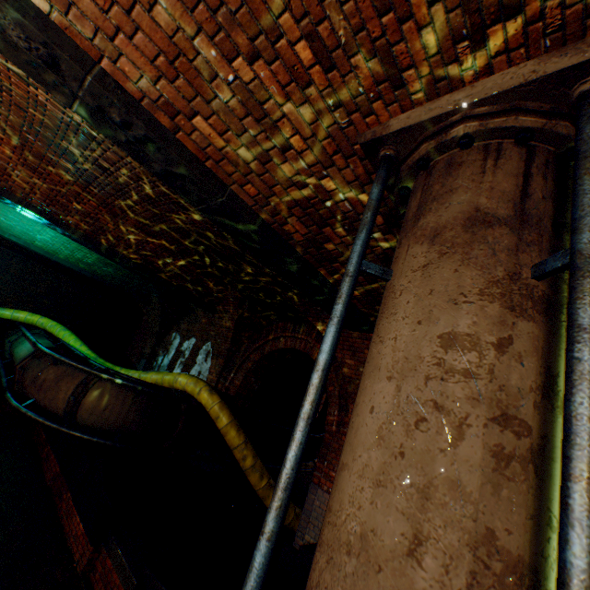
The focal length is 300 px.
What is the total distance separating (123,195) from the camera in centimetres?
472

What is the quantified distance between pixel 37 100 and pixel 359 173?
11.4 feet

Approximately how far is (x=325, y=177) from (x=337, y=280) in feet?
5.71

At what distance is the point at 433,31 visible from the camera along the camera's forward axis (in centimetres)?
159

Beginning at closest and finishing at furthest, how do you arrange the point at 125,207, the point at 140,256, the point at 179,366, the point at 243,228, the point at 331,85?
the point at 331,85 → the point at 243,228 → the point at 125,207 → the point at 140,256 → the point at 179,366

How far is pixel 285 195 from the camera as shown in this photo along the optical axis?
2.92 metres

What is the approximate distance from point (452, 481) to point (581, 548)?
375mm

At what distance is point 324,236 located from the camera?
335 centimetres

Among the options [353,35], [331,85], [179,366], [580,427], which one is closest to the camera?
[580,427]

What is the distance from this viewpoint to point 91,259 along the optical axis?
9.61 metres

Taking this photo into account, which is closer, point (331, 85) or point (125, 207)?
point (331, 85)

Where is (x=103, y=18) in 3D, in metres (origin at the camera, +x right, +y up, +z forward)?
(-1.21, 1.75, 1.87)

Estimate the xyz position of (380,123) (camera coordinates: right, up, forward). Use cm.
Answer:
(61, 124, 212)

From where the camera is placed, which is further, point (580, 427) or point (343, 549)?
point (343, 549)

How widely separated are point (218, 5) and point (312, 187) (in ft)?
4.56

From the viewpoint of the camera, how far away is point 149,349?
12.2 meters

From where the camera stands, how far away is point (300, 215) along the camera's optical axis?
3.12 meters

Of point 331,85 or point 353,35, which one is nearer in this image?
point 353,35

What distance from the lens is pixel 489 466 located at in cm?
115

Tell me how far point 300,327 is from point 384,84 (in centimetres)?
624

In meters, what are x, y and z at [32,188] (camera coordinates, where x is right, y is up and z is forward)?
(-4.63, 1.88, 5.20)

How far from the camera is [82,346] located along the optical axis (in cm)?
966

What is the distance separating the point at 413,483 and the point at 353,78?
2.28 m
